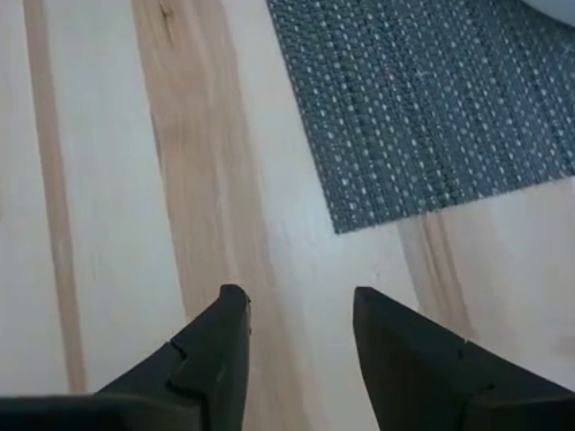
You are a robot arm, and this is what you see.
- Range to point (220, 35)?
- I'd say 0.193 meters.
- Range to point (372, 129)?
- I'd say 0.193 meters.
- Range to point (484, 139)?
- I'd say 0.202 meters.
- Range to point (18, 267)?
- I'd say 0.154 meters.
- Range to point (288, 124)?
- I'd say 0.187 meters.
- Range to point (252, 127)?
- I'd say 0.184 meters.
